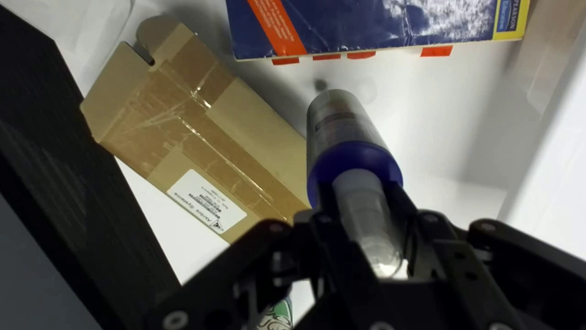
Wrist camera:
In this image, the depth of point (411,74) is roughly 33.5 cm.
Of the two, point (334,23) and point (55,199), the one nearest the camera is point (334,23).
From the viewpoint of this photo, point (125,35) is 33.5 cm away.
